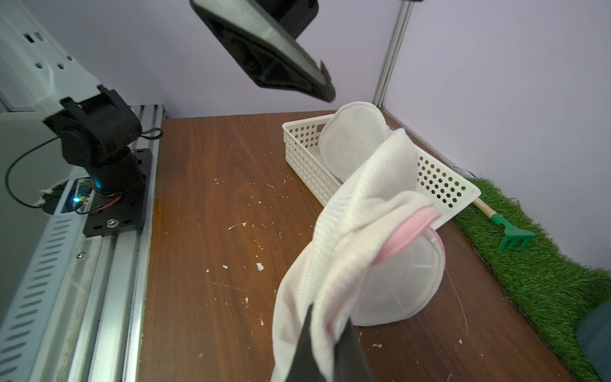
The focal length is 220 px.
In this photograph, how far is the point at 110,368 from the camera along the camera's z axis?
0.26 metres

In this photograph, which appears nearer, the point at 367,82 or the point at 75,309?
the point at 75,309

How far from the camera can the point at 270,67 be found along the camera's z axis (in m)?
0.14

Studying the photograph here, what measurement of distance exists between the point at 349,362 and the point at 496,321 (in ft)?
1.32

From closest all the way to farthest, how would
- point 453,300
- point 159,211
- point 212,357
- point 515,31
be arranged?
point 212,357 → point 453,300 → point 159,211 → point 515,31

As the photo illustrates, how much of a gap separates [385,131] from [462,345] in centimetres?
33.4

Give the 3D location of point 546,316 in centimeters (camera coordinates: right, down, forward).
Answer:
(37.1, 18.1, 31.3)

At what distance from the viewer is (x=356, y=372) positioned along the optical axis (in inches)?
2.35

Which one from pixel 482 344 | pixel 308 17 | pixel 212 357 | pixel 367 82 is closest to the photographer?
pixel 308 17

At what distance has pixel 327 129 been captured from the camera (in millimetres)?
508

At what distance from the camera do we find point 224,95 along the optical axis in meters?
0.67

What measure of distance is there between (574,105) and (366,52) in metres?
0.55

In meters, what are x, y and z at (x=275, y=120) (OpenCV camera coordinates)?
(-0.093, -0.211, 0.712)

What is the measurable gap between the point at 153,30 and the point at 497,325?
869 millimetres

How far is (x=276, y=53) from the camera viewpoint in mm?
120

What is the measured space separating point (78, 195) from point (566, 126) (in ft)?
3.00

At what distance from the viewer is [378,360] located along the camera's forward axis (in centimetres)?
27.2

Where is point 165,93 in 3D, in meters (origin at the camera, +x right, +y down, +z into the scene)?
(-0.378, -0.248, 0.621)

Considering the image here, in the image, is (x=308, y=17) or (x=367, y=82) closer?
(x=308, y=17)

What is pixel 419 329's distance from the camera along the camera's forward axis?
301mm

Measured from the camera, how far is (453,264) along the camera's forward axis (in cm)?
38.3

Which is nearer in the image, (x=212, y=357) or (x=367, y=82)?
(x=212, y=357)

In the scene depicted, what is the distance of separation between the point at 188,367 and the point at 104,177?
0.31 metres
